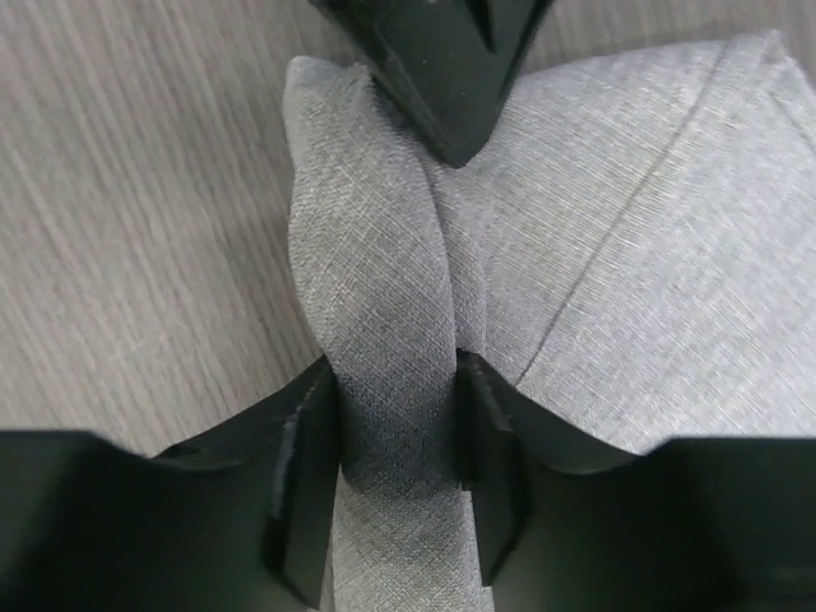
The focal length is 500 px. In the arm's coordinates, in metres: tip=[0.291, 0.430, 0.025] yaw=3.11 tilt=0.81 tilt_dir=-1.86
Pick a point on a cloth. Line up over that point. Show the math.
Cloth: pixel (621, 249)
Spot straight below the gripper: (400, 365)
Offset right in the picture ≈ 0.078 m
Offset up in the picture ≈ 0.035 m
Picture right, in the arm's axes = (cos(yaw), sin(yaw)) = (cos(3.11), sin(3.11)) = (-1.000, 0.032)
Picture up, in the arm's axes = (-sin(yaw), cos(yaw)) = (-0.032, -1.000)
Move = offset right * picture right + offset up * picture up = 0.078 * (-1.000, 0.032) + 0.035 * (-0.032, -1.000) = (-0.079, -0.033) m
Goal = tip + move = (0.291, 0.430) + (-0.079, -0.033) = (0.212, 0.397) m
Distance to move = sqrt((-0.079)^2 + (-0.033)^2) = 0.086 m
Lined up already (within 0.02 m)? 0.086 >= 0.02, so no
